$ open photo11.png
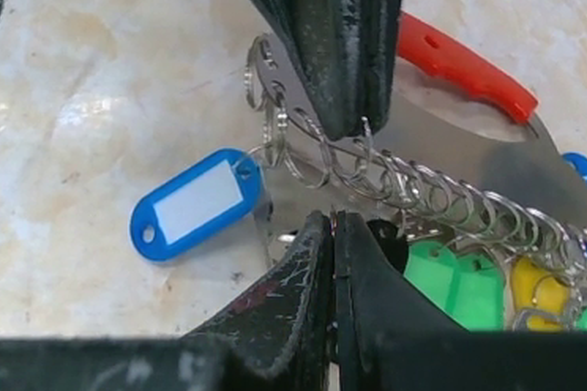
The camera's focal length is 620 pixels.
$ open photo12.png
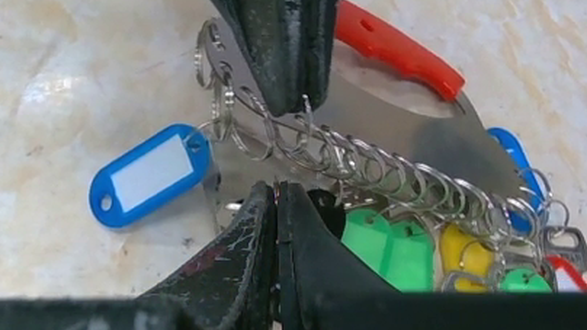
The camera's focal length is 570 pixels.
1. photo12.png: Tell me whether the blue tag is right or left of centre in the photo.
Right.
